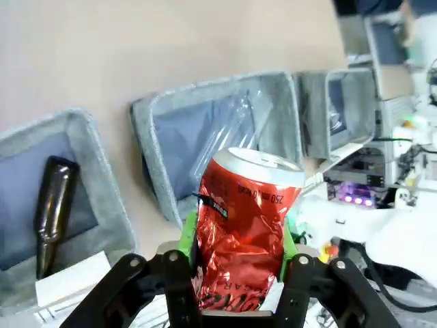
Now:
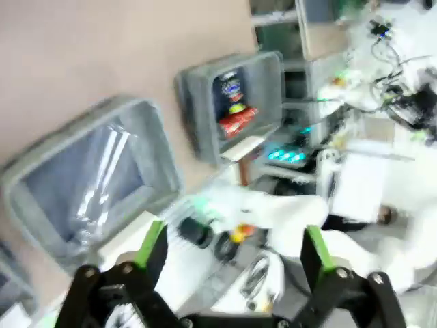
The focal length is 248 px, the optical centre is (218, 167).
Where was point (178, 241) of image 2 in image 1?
hidden
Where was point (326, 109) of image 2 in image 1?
[400, 148]
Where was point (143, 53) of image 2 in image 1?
[268, 48]
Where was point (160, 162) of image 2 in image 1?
[282, 141]
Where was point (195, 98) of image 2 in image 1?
[312, 92]
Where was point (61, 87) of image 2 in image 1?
[204, 53]
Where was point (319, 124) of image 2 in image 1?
[394, 162]
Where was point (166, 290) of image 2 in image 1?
hidden
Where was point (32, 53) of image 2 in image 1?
[181, 19]
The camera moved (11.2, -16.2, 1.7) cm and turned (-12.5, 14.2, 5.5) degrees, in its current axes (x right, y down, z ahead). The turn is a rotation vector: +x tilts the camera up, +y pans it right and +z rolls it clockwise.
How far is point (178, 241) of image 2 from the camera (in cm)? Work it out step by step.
Same point in image 1: hidden, so can't triangulate
Depth ≈ 82.8 cm
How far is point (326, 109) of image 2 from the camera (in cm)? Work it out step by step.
Same point in image 1: (400, 148)
Lens distortion: too large to triangulate
Depth ≈ 158.4 cm
